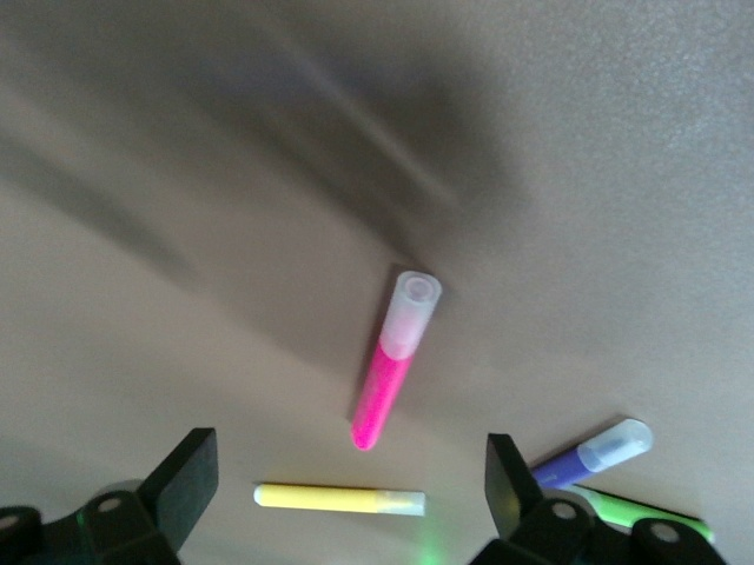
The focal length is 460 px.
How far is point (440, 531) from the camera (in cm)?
39.4
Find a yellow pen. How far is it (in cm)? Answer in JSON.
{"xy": [370, 500], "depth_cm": 32.8}
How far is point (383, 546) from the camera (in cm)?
45.4
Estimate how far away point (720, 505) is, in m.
0.280
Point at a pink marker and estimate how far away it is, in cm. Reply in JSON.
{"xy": [417, 291], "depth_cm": 15.6}
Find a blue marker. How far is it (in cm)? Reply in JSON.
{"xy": [627, 440], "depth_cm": 21.6}
